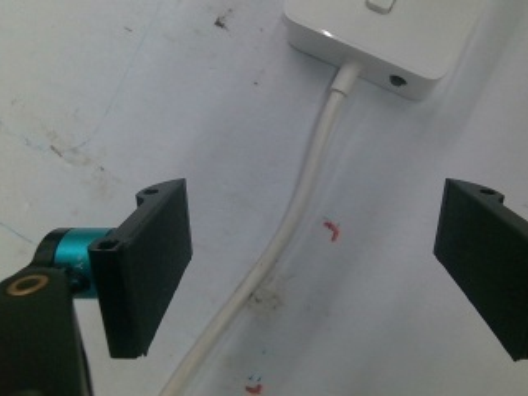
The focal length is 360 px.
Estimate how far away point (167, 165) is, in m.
0.21
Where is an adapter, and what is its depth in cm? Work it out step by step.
Position in the image: (405, 37)
Edge pixels: (301, 49), (461, 49)
Apparent size = 461 - 301 = 160 px
Real size ≈ 7.9 cm
Depth = focal length × real size / apparent size = 360 × 7.9 / 160 = 17.8 cm
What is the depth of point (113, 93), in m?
0.21
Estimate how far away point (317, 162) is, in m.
0.19
